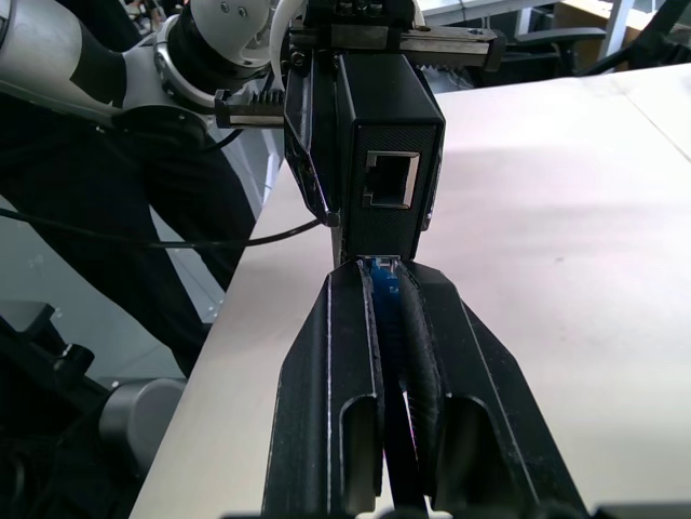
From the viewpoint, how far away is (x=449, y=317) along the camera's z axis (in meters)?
0.070

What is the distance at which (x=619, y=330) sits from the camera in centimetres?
24.0

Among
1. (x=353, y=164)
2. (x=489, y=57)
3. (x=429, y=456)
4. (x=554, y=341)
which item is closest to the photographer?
(x=429, y=456)

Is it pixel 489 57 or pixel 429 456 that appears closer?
pixel 429 456

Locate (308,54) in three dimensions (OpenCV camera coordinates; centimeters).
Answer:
(-1.0, -6.3, 13.0)

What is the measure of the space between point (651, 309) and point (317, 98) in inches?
9.53

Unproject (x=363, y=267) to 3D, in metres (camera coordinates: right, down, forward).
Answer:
(0.005, 0.002, 0.092)

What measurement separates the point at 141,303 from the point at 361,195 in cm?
85.4

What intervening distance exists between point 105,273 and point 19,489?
0.547 meters

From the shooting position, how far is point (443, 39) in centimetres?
12.7

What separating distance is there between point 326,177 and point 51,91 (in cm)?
23.0

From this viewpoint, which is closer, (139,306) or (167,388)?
(167,388)

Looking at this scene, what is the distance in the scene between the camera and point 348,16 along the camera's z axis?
124mm

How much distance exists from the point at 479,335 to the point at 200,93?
26.3 cm

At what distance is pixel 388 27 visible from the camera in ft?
0.412

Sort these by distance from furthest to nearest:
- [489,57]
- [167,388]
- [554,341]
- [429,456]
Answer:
[167,388]
[554,341]
[489,57]
[429,456]

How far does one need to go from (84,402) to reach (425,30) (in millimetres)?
541

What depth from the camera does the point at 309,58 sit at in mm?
130

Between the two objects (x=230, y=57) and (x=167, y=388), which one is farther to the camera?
(x=167, y=388)

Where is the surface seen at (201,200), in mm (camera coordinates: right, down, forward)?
(-272, -116, 838)

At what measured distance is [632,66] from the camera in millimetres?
867

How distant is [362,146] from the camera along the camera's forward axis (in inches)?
3.61

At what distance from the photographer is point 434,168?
9.5 cm
